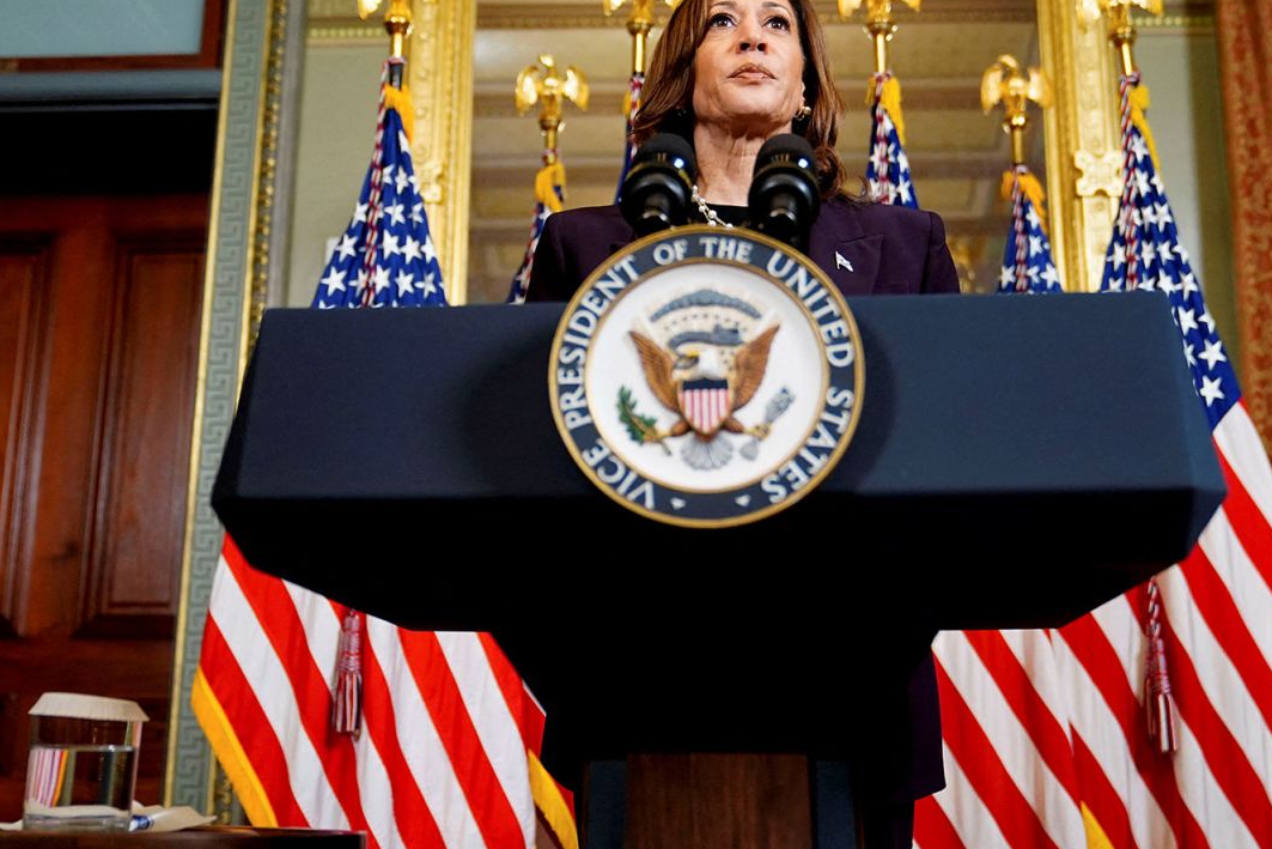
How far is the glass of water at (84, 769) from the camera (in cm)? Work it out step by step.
Opposite edges: (83, 693), (83, 829)
Actual size ≈ 14.3 cm
Apparent size = 829 − 693 = 136 px
Focal length ≈ 1420 px
Distance from the camera = focal length × actual size / apparent size = 1420 × 14.3 / 136 = 149.3 cm
